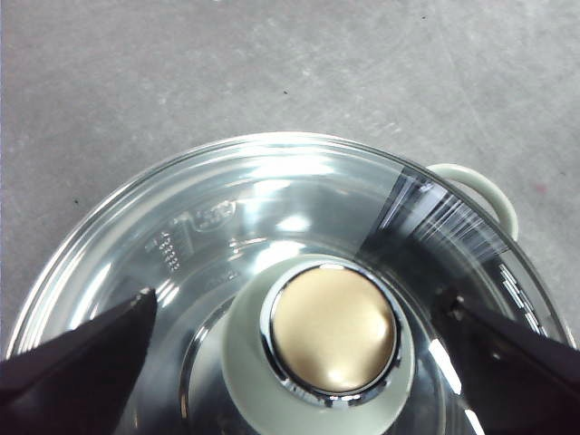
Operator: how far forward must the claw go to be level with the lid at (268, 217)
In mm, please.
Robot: 112 millimetres
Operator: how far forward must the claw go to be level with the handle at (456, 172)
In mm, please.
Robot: 140 millimetres
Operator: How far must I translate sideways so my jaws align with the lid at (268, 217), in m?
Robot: left: 0.017 metres
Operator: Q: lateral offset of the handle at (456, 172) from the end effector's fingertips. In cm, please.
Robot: right: 10.1 centimetres
